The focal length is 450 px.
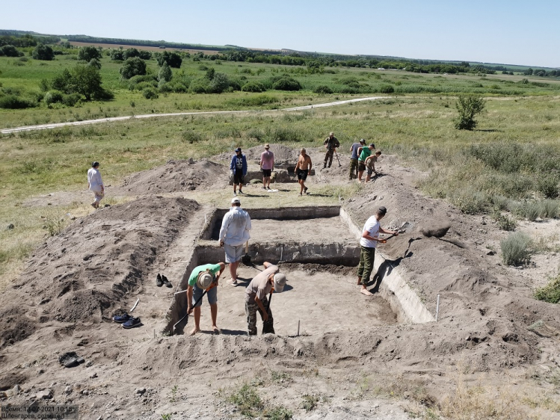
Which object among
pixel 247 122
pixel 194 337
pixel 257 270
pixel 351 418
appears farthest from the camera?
pixel 247 122

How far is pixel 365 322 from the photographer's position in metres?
8.27

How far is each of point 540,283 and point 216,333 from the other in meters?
6.14

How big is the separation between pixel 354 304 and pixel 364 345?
8.03ft

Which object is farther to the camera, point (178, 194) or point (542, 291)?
point (178, 194)

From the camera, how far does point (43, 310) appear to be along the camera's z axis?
7.47m

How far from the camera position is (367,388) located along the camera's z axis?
5.57 metres

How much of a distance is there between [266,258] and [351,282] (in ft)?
6.95

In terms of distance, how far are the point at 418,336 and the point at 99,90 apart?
164 feet

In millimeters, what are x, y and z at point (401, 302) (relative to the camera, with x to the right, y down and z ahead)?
(2286, 1743, 8482)

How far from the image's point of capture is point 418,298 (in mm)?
7990

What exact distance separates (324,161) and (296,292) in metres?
9.48

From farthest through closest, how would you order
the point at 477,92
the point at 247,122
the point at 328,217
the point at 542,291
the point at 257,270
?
the point at 477,92
the point at 247,122
the point at 328,217
the point at 257,270
the point at 542,291

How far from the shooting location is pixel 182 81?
205 ft

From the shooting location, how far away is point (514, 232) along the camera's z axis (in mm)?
11026

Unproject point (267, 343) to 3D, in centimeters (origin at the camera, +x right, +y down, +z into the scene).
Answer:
(-18, 190, 641)

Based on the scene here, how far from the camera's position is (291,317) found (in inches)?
328

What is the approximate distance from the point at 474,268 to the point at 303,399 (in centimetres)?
466

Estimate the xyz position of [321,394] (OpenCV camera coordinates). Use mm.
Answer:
(496, 2234, 5425)

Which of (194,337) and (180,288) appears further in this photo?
(180,288)

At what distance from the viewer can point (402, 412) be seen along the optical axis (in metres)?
5.10

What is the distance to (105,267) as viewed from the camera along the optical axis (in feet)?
28.9

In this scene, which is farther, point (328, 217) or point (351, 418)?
point (328, 217)
